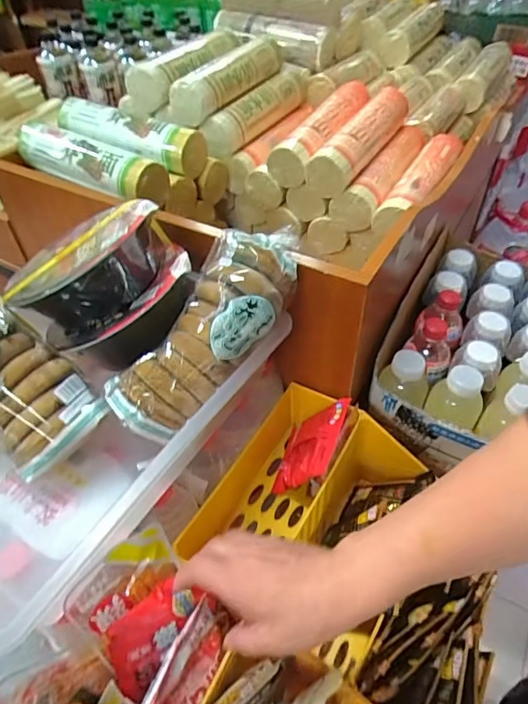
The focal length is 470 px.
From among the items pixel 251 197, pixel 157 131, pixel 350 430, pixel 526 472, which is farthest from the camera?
pixel 251 197

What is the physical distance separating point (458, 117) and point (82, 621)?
3.319ft

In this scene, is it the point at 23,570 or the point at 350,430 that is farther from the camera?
the point at 350,430

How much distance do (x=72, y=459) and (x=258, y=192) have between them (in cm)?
47.4

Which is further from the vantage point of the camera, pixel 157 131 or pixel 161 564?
pixel 157 131

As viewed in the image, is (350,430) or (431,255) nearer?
(350,430)

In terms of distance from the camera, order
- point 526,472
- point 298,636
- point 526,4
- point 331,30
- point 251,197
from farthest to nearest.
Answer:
1. point 526,4
2. point 331,30
3. point 251,197
4. point 298,636
5. point 526,472

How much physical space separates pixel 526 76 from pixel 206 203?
895mm

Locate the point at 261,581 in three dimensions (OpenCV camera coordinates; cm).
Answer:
(-0.2, 16.2, 33.1)

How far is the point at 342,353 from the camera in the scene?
2.011 feet

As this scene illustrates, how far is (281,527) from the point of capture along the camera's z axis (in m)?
0.54

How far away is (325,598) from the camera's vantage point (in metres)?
0.31

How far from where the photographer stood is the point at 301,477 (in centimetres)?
52.8

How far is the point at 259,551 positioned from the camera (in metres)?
0.35

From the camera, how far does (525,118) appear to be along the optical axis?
1.26 meters

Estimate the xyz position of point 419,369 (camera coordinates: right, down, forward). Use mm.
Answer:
(193, 22, 580)

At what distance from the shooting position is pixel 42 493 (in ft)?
1.45

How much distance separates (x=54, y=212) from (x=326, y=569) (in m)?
0.56

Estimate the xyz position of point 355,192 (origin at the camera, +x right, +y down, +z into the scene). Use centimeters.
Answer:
(12.5, -21.8, 64.0)

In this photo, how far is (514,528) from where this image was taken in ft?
0.93

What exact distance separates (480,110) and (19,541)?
1.04 m

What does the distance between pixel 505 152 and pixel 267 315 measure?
1050mm

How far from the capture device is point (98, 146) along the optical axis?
2.044ft
